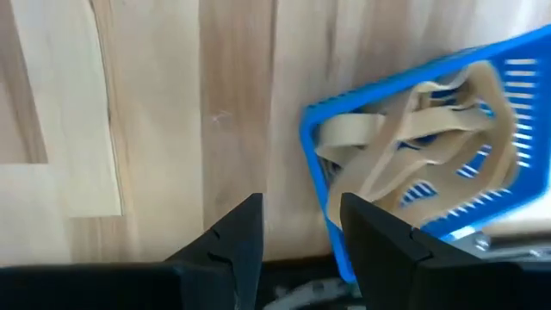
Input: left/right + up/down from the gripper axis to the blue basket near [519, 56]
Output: 0.133 meters right, then 0.053 meters up
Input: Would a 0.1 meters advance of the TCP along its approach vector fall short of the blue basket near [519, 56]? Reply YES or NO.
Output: NO
